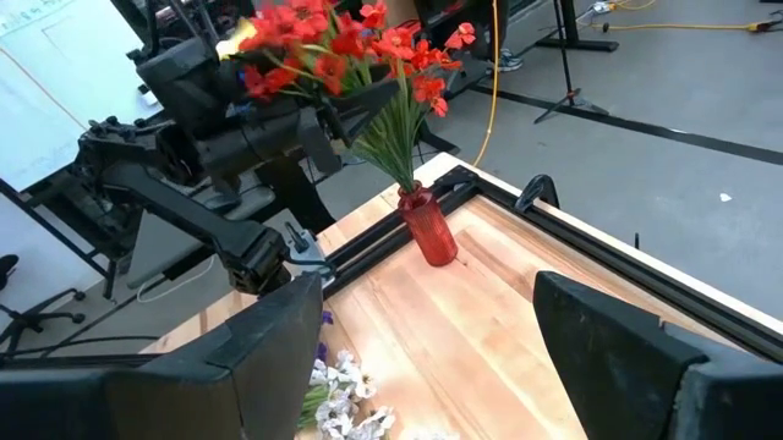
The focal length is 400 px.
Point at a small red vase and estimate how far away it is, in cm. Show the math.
Position in the image: (417, 205)
Opposite edges: (411, 232), (443, 216)
Apparent size = √((443 - 411)² + (232 - 216)²) = 36 px
Actual size ≈ 4.9 cm
Distance = focal length · actual size / apparent size = 400 · 4.9 / 36 = 54.4 cm
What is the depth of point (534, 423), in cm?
37.8
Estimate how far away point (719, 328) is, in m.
0.368
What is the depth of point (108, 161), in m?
0.522
